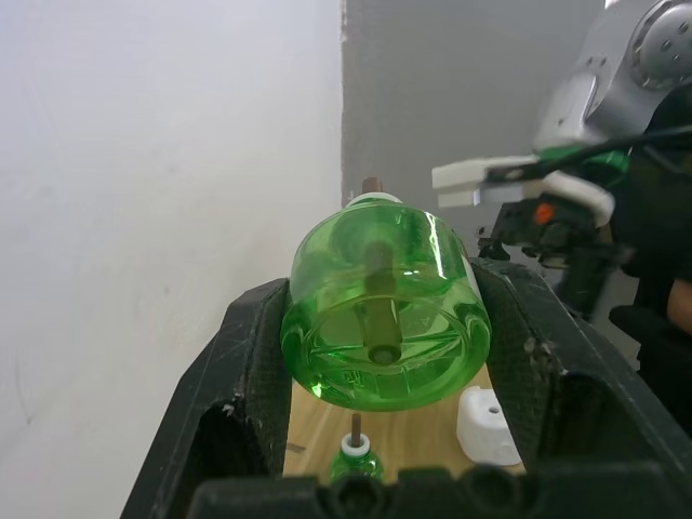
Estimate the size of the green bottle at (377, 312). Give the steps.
Real span: about 4.7 cm
Edges: (344, 210), (409, 407)
Apparent span = sqrt((409 - 344)^2 + (407 - 210)^2) = 207 px
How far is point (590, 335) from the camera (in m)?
0.067
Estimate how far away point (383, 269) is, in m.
0.082
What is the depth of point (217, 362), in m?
0.069
